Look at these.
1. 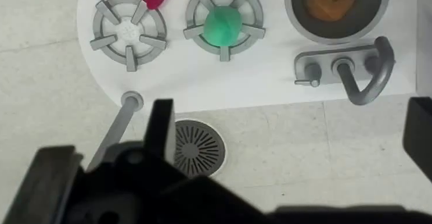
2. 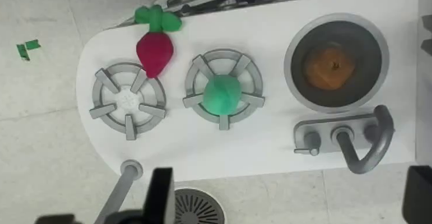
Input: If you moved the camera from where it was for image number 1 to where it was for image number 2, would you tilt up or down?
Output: up
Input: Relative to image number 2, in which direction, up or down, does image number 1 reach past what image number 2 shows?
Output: down
